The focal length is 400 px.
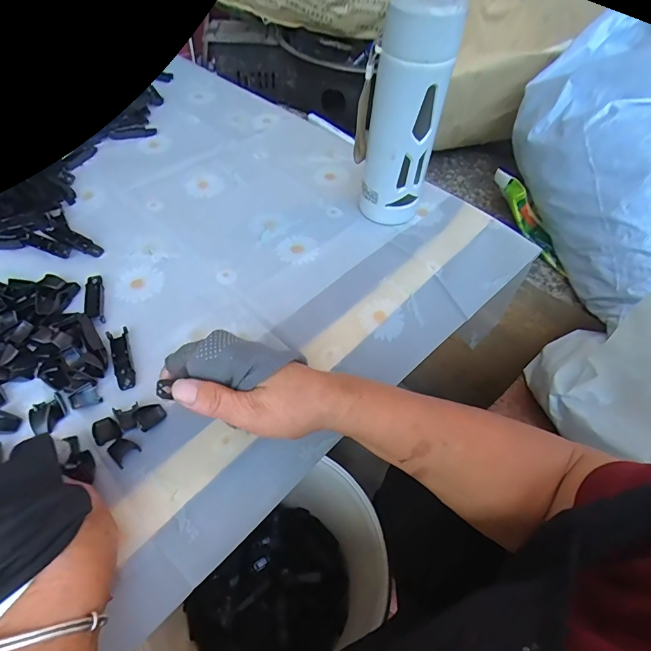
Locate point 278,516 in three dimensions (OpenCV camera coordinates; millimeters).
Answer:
(-84, 342, 699)

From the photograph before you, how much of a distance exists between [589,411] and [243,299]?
1.300ft

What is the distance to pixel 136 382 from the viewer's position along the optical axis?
1.150 feet

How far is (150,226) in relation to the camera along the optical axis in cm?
47.1

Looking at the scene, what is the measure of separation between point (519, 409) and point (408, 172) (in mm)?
329

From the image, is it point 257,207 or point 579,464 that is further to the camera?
point 257,207

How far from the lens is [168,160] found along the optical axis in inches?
22.09

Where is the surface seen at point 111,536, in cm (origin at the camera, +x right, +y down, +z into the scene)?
(-13.7, 13.5, 24.9)

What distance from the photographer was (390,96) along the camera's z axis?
394 mm

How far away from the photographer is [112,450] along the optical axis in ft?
1.015

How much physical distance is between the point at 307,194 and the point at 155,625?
18.36 inches

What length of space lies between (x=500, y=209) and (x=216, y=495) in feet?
2.038

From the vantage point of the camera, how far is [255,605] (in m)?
0.588

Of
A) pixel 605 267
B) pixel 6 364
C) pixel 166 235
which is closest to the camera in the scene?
pixel 6 364

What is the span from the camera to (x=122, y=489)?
0.296 m

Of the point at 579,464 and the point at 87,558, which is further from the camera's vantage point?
the point at 579,464

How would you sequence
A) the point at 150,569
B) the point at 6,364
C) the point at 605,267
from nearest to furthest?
the point at 150,569
the point at 6,364
the point at 605,267

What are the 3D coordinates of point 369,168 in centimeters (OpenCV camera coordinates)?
(5.0, -17.6, 46.0)

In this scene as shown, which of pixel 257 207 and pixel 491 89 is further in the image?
pixel 491 89

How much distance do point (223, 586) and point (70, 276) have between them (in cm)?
51.2

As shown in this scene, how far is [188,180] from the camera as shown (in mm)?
532

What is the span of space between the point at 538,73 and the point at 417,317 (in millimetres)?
494

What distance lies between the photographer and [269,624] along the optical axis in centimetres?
57.7
